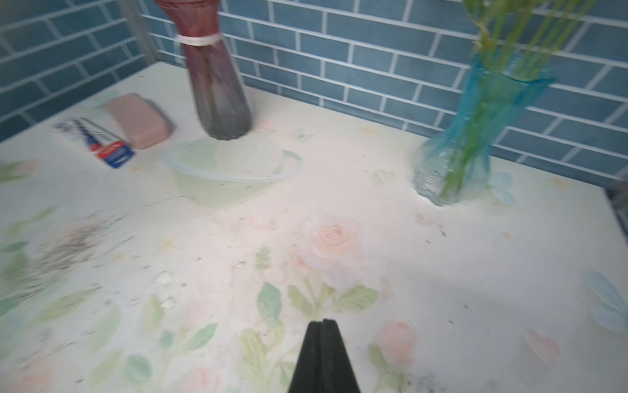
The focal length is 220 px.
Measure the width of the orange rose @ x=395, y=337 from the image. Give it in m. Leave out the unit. 0.046
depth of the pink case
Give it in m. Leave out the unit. 0.435
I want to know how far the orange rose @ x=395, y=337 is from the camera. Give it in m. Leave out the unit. 0.267
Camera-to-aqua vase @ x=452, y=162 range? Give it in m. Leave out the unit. 0.329
